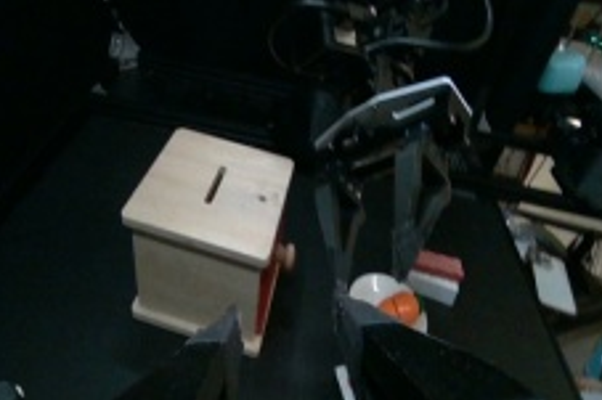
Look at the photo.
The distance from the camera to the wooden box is 405 mm.
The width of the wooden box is 146 mm.
